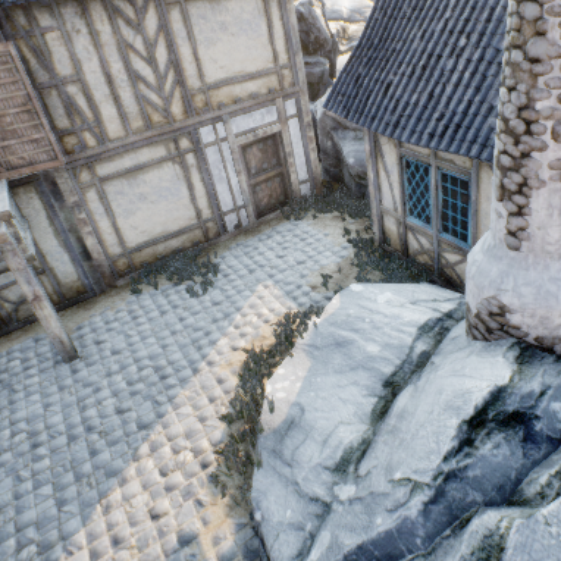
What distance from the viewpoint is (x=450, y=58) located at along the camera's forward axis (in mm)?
6662

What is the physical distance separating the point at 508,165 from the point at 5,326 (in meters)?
9.93

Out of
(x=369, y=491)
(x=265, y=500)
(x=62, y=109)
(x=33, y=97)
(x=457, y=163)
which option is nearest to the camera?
(x=369, y=491)

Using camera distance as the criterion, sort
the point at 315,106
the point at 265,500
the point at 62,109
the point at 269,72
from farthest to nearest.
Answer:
the point at 315,106 → the point at 269,72 → the point at 62,109 → the point at 265,500

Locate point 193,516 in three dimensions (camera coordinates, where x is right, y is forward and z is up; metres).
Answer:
(-1.04, 6.35, -2.85)

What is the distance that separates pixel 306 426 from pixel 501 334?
279 cm

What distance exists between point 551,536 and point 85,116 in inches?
372

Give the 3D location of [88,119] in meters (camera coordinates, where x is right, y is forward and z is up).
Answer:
(-3.69, 9.13, 3.16)

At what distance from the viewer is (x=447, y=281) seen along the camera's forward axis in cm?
855

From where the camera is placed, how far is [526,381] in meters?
4.98

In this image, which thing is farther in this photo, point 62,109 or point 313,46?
point 313,46

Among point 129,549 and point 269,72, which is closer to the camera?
point 129,549

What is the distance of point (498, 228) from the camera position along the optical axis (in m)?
5.12

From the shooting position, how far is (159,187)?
34.1 feet

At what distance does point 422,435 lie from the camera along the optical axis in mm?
4984

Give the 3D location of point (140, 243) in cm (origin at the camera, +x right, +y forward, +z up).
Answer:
(-310, 1081, 90)

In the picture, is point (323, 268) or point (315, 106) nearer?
point (323, 268)

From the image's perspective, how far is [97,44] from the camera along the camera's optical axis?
8.55 metres

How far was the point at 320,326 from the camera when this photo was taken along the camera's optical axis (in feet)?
26.4

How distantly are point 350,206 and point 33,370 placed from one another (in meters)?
7.55

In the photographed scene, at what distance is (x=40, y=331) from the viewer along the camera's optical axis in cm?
1021

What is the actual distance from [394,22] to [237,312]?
6.13 m

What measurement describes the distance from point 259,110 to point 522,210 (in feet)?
24.3
